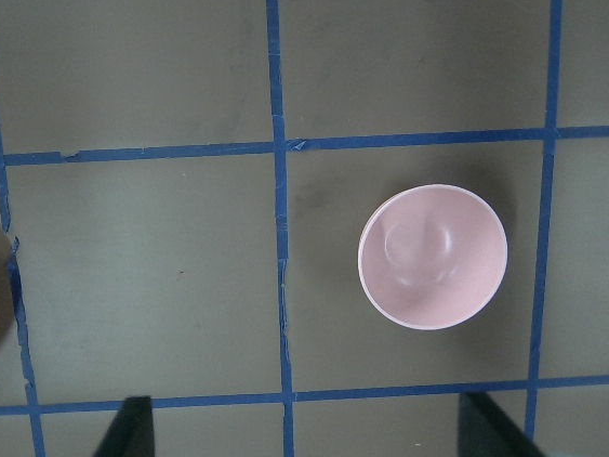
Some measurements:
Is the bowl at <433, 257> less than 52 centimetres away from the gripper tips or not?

yes

